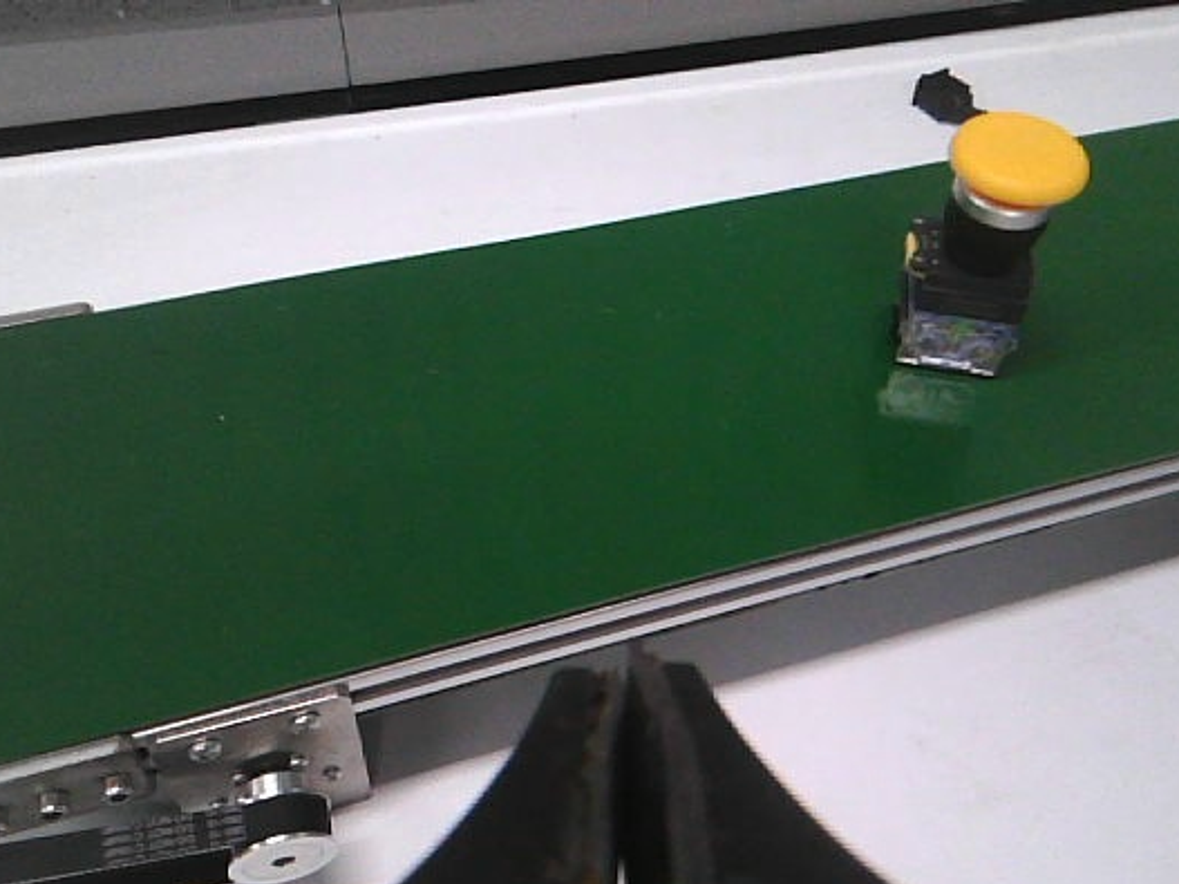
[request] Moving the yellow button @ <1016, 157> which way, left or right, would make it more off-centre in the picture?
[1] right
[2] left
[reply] [1]
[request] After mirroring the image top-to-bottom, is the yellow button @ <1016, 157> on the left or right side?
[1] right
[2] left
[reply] [1]
